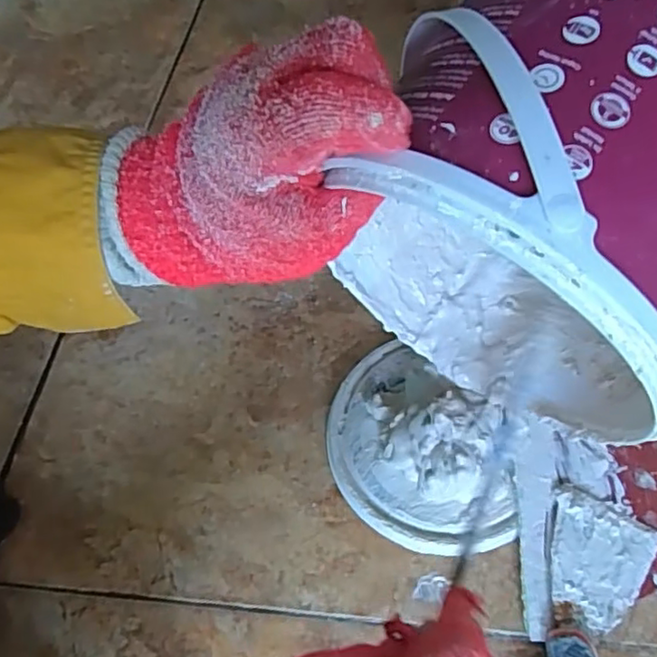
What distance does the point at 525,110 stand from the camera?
196 mm

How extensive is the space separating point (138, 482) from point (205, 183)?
316 millimetres

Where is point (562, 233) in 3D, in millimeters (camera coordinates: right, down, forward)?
(70, -28, 182)

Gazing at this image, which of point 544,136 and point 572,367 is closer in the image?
point 544,136

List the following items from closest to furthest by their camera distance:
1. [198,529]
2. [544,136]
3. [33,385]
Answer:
[544,136] < [198,529] < [33,385]

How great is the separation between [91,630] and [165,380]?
185mm

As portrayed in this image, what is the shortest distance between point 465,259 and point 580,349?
84 millimetres

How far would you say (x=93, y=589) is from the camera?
1.445 feet

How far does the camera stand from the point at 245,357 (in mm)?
530

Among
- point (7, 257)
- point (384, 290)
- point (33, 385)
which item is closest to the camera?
point (7, 257)

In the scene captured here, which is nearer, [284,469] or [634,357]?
[634,357]

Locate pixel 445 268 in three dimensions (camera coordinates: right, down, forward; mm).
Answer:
(70, -35, 364)

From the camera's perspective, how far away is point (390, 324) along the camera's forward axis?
35.4 centimetres

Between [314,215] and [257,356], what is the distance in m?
0.312

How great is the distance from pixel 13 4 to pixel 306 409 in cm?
67.4

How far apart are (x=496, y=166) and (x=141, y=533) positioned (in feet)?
1.234

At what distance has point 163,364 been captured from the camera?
1.747 feet

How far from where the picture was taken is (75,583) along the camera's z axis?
0.444 m

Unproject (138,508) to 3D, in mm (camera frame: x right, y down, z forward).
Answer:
(-135, 131, 468)

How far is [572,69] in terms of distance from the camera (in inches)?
8.04

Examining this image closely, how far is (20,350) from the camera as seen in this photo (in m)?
0.547

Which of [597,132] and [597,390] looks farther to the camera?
[597,390]

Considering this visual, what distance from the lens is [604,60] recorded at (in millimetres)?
203
